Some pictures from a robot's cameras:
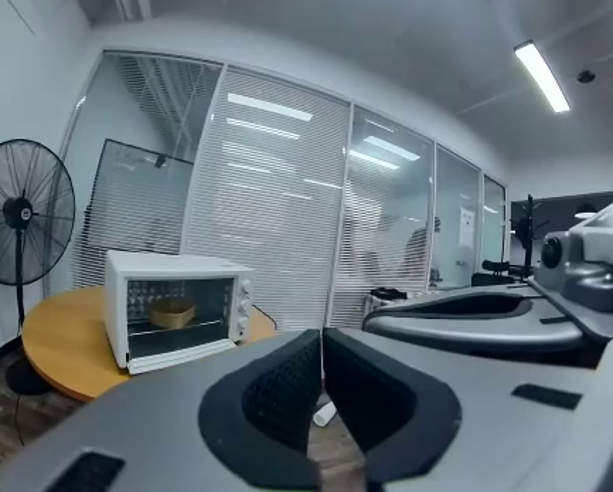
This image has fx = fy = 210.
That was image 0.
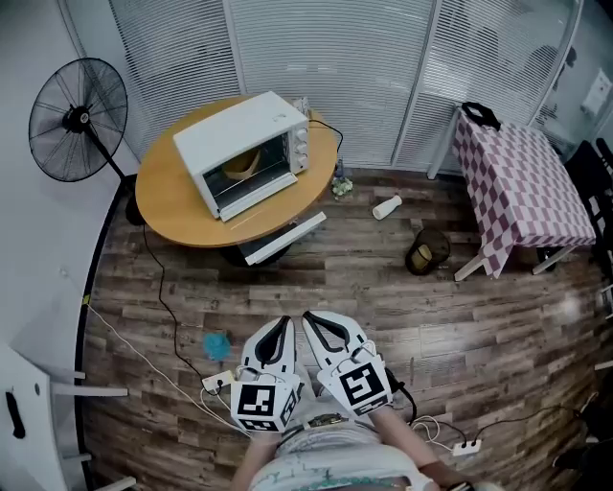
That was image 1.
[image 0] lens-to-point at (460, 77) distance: 1.8 m.
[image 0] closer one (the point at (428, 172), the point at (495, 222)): The point at (428, 172).
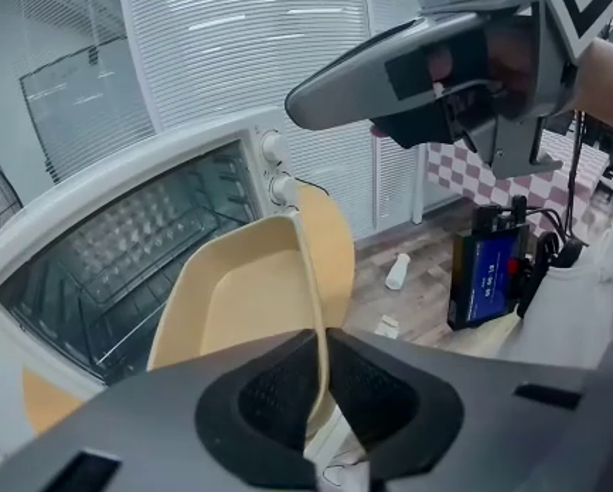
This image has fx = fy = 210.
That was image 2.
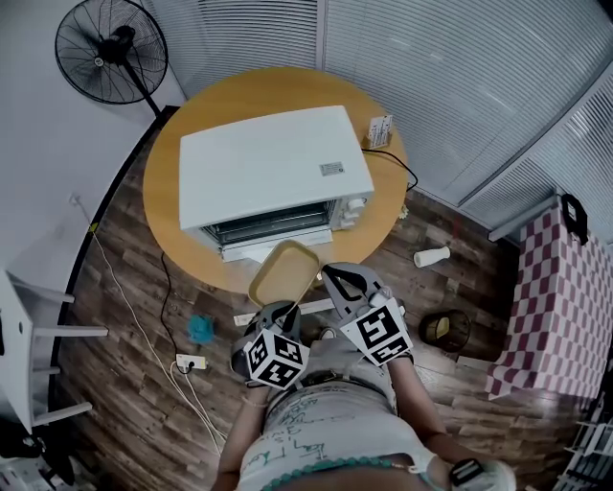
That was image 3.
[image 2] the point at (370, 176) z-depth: 1.2 m.
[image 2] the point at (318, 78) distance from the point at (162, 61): 1.0 m.
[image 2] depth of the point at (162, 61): 0.6 m.
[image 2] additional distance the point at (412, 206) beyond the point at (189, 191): 1.1 m.
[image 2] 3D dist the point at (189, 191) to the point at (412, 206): 1.5 m.
